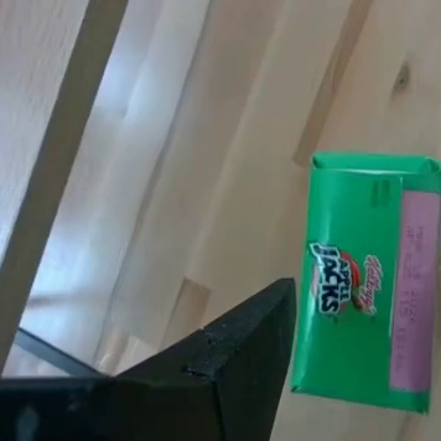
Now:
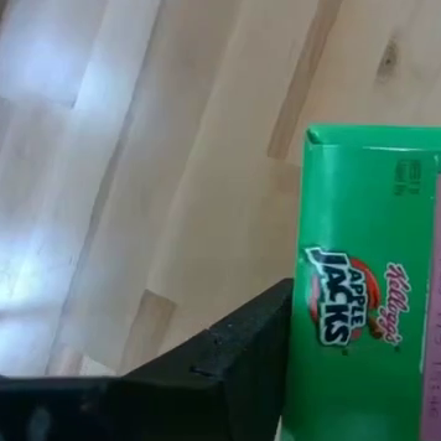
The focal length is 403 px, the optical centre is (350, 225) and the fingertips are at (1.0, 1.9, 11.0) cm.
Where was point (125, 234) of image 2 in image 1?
[168, 229]
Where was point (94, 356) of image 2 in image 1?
[138, 335]
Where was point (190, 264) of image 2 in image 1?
[223, 255]
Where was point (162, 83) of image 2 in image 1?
[204, 93]
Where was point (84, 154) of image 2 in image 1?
[133, 158]
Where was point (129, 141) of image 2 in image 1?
[173, 145]
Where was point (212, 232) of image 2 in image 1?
[243, 227]
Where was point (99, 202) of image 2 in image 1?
[146, 201]
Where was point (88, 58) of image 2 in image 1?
[139, 70]
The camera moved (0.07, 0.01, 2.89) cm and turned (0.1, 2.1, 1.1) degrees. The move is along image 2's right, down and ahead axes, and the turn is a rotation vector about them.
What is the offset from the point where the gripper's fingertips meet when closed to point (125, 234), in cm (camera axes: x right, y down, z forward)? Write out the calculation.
In image 1: (168, 229)
Lens distortion: small
With the camera's turn undone = (168, 229) rotated by (-0.1, -2.1, -1.1) degrees = (150, 233)
Shift in x = 150 - 125 = 25 px
Pixels from centre = 150 - 350 = -200 px
Depth = (focal length × move right - pixels from centre × move ahead) / shift = (403 × 0.07 - (-200) × 2.89) / 25 = (28.21 - (-578)) / 25 = 606.21 / 25 = 24.2 cm
Right of the camera = (x - centre x) × depth / focal length = (125 - 350) × 24.2 / 403 = -13.5 cm
Down from the camera = (y - centre y) × depth / focal length = (234 - 225) × 24.2 / 403 = 0.5 cm
From the fingertips = (right, down, depth) - fingertips = (-13.5, 0.5, 24.2) - (1.0, 1.9, 11.0) = (-14.5, -1.4, 13.2) cm
If I closed now, would that point be between the fingertips? no
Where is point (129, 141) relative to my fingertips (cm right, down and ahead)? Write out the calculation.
In image 1: (173, 145)
Lens distortion: small
With the camera's turn undone = (173, 145) rotated by (-0.1, -2.1, -1.1) degrees = (154, 148)
Shift in x = 154 - 129 = 25 px
Pixels from centre = 154 - 350 = -196 px
Depth = (focal length × move right - pixels from centre × move ahead) / shift = (403 × 0.07 - (-196) × 2.89) / 25 = (28.21 - (-566.44)) / 25 = 594.65 / 25 = 23.8 cm
Right of the camera ≈ -13.2 cm
Down from the camera ≈ -5.0 cm
From the fingertips = (right, down, depth) - fingertips = (-13.2, -5.0, 23.8) - (1.0, 1.9, 11.0) = (-14.2, -6.9, 12.8) cm
If I closed now, would that point be between the fingertips? no
